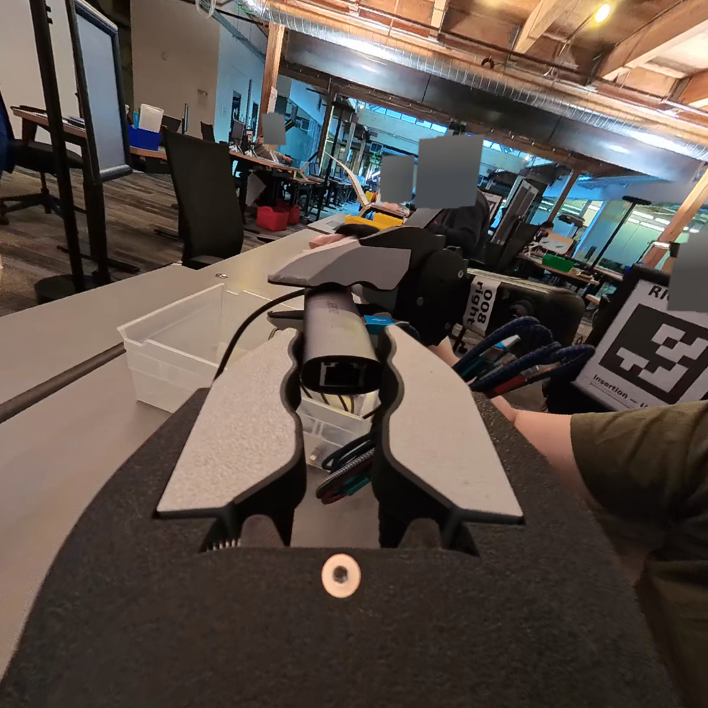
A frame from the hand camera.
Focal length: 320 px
As far as I can tell, the marker sign seen at column 655, row 354 is 0.654 m from the camera.
The camera is separated from the grey USB hub seen at column 337, row 342 by 0.117 m.
The grey table seen at column 47, row 466 and the spot at pixel column 341, row 472 sit about 0.314 m from each other.
As far as I can tell, the spot at pixel column 2, row 673 is 0.183 m from the camera.
Measured from the camera, the spot at pixel column 341, row 472 is 0.157 m away.
The distance separating the grey USB hub seen at column 337, row 342 and the marker sign seen at column 655, row 354 is roughly 0.809 m.
Seen from the camera, the spot at pixel column 238, row 135 lies at a depth of 4.363 m.
Measured in 3D, the distance from the spot at pixel column 501, row 491 to the spot at pixel column 435, row 5 is 5.950 m.
